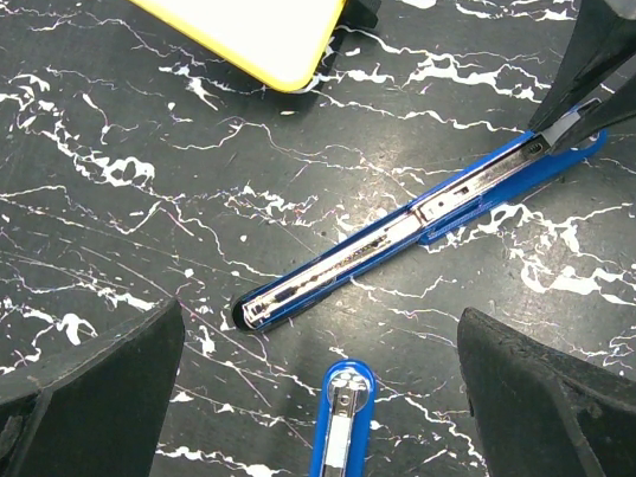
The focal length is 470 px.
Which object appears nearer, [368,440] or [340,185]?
[368,440]

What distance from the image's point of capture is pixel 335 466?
283mm

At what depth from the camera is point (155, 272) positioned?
353 millimetres

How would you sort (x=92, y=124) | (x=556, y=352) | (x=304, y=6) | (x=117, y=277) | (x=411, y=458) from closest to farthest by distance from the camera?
1. (x=556, y=352)
2. (x=411, y=458)
3. (x=304, y=6)
4. (x=117, y=277)
5. (x=92, y=124)

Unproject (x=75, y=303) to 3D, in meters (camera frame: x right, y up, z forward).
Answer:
(-0.188, -0.051, 0.357)

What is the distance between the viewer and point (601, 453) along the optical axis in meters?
0.069

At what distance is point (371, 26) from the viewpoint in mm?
362

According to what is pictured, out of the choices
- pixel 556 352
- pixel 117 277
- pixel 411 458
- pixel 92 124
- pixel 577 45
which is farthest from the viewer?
pixel 92 124

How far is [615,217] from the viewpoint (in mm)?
316

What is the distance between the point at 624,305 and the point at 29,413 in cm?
34.3

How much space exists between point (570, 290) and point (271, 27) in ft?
0.890

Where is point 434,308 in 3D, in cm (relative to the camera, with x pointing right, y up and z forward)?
(8.1, -4.9, 32.1)

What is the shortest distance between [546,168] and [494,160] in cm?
4.0

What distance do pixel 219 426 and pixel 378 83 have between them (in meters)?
0.279

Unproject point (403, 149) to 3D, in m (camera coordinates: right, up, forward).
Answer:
(0.063, 0.065, 0.345)

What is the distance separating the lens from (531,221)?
0.323 m

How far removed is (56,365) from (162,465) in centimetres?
27.6

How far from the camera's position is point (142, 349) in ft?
0.382

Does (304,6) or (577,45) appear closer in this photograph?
(577,45)

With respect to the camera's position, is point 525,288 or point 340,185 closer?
point 525,288

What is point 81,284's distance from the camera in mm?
360

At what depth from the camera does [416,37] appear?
360mm

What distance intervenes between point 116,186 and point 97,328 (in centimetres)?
11.2
